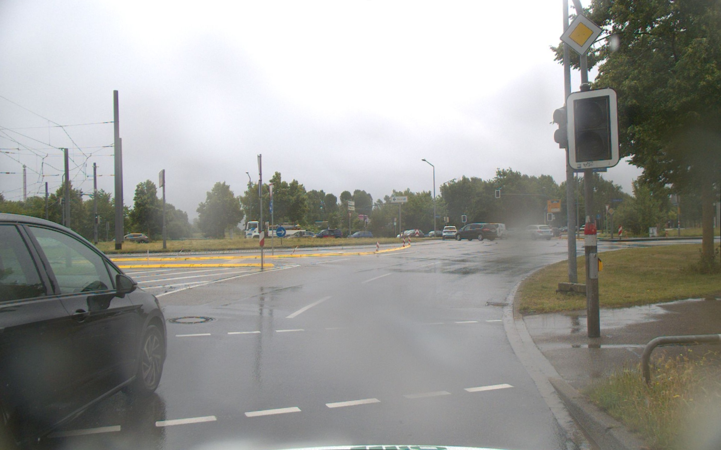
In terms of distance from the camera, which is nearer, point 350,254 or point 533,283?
point 533,283

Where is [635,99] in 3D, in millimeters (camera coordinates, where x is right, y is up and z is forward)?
(6838, 2955, 15382)

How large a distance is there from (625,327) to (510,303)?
143 inches

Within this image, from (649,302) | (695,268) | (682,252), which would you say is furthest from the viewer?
(682,252)

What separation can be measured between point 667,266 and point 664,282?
5.56m

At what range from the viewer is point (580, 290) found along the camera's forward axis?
11937mm

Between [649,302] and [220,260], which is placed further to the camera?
[220,260]

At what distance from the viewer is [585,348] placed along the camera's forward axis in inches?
295

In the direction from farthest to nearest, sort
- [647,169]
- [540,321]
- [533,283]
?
[647,169] → [533,283] → [540,321]

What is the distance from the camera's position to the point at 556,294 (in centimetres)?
1230

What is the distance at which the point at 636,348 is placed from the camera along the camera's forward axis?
740 cm

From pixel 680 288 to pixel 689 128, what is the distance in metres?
5.26

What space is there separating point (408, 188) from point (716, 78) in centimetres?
3172

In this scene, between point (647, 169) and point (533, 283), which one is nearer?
point (533, 283)

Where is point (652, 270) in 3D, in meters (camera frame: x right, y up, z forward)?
(8.36, -1.38, 17.72)

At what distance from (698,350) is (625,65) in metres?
4.17

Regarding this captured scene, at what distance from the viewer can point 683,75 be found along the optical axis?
15.0 meters

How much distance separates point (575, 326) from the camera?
9.19m

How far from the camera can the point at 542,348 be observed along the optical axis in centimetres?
781

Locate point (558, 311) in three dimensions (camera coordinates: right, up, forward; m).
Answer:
(3.37, -1.50, 10.64)

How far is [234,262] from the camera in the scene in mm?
23748

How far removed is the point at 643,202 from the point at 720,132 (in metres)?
53.3

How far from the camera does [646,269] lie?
18.5 metres
